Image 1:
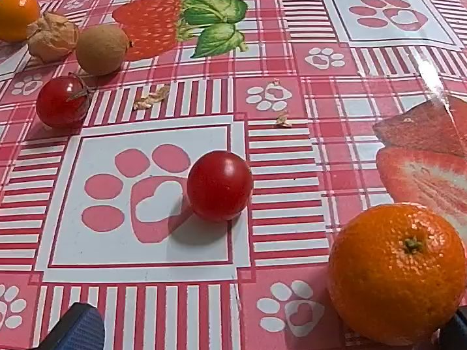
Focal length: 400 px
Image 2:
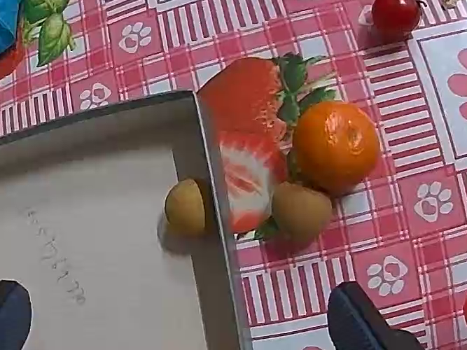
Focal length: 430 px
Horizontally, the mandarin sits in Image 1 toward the right.
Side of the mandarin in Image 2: right.
